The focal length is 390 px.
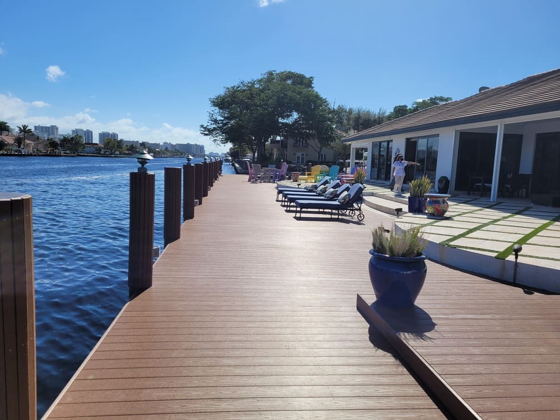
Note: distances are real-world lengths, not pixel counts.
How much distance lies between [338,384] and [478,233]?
531 centimetres

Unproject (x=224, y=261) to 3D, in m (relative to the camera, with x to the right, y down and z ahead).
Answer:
(-0.81, 0.75, 5.62)

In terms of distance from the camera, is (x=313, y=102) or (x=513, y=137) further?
(x=313, y=102)

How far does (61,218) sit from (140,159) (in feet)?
34.5

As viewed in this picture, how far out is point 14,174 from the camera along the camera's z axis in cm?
3853

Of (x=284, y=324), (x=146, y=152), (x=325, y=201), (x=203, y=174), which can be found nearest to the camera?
(x=284, y=324)

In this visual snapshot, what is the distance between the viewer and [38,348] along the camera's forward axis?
4.55 metres

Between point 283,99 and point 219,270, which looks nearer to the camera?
point 219,270

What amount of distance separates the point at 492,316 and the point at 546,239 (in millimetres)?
3576

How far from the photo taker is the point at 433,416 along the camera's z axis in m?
2.34

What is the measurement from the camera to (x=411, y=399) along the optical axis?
2496 mm

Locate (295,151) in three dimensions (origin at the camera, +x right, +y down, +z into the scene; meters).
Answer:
(2.14, -8.23, 54.62)

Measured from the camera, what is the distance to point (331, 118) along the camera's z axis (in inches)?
1505

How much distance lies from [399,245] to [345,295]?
1.14 m

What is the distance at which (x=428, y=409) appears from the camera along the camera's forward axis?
2404 millimetres

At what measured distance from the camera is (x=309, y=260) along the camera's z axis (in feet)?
19.5

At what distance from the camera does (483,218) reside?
8633 mm

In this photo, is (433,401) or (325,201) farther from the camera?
(325,201)

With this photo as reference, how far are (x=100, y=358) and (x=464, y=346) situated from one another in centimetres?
273

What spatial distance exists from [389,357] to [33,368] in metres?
2.36

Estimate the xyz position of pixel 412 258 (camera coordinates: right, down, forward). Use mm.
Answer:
(1181, 433, 3471)

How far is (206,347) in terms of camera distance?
10.1ft

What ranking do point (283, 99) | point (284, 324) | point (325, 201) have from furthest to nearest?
point (283, 99)
point (325, 201)
point (284, 324)
